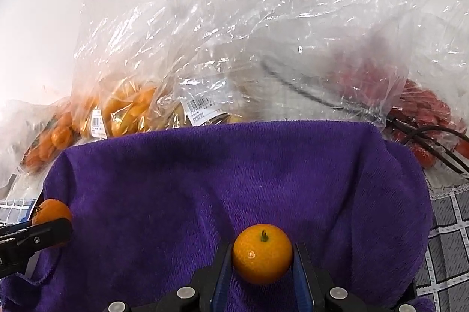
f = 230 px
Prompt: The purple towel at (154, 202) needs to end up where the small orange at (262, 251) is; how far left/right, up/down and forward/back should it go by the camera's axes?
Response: right 0.088 m, down 0.019 m and back 0.070 m

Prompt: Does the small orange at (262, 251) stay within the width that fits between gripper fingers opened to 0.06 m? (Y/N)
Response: Y

